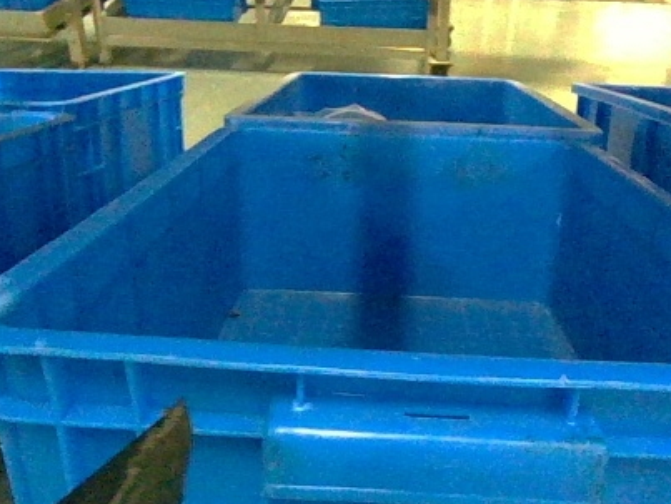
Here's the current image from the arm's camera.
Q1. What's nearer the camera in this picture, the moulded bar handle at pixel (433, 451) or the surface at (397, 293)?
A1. Closer: the moulded bar handle at pixel (433, 451)

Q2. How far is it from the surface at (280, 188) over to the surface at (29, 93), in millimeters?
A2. Estimated: 649 millimeters.

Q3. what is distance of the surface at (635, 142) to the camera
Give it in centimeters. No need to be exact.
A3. Somewhere near 79 centimeters.

